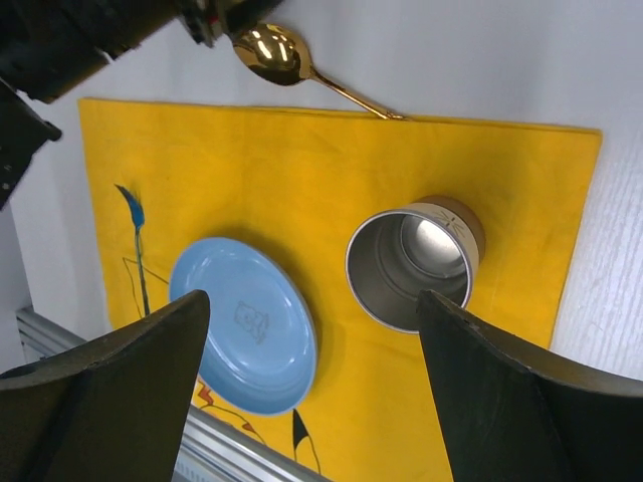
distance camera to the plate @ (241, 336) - 0.440 m
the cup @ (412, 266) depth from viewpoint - 0.310 m
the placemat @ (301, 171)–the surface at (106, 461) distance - 0.288 m
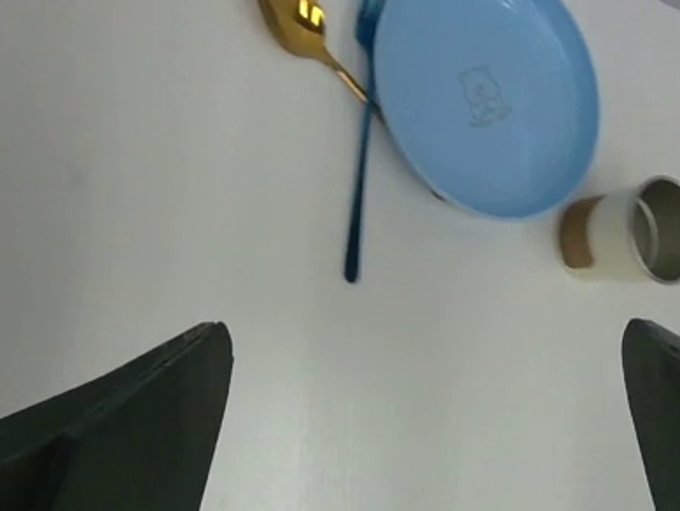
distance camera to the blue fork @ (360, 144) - 0.459 m
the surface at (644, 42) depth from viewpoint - 0.594 m
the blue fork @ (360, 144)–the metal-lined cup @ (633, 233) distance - 0.221 m
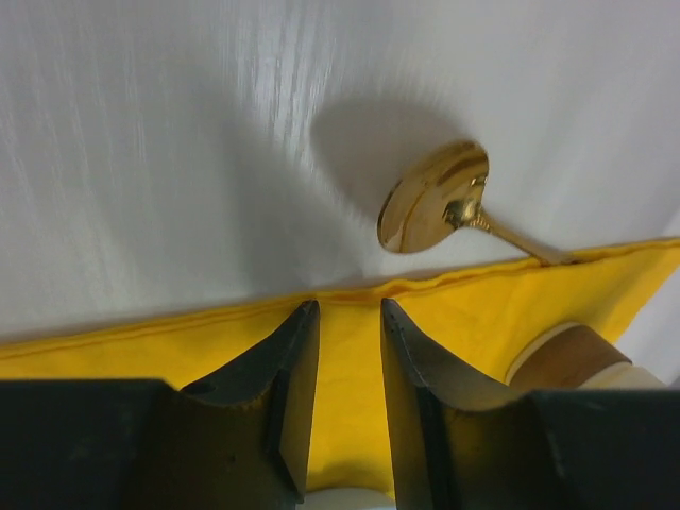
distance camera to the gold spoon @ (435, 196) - 0.131 m
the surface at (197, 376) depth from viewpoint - 0.140 m
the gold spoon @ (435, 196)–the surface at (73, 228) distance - 0.099 m
